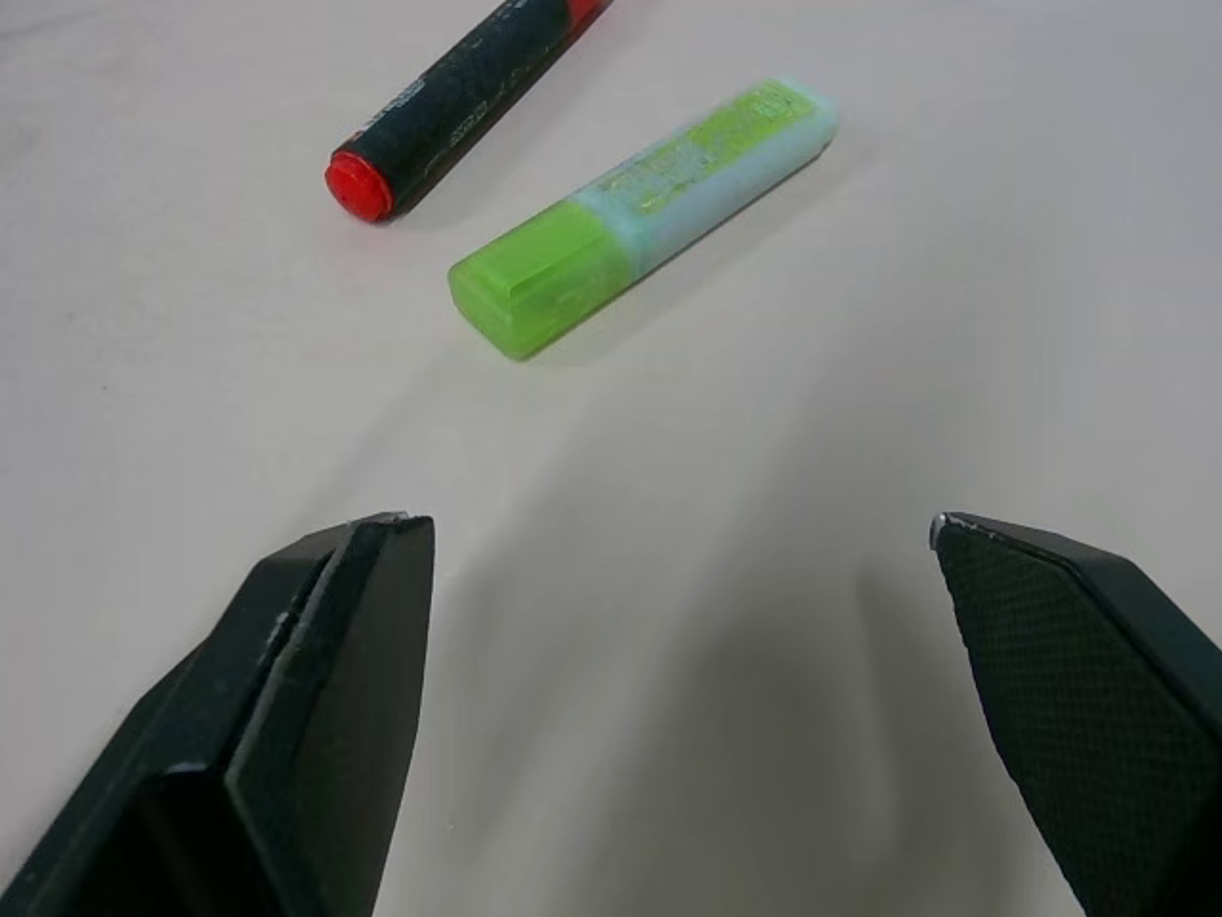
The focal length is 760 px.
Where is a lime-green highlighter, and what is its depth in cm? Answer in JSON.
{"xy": [531, 285], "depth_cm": 15.3}
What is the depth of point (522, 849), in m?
0.11
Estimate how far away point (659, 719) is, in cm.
12.4
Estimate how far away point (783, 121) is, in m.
0.18
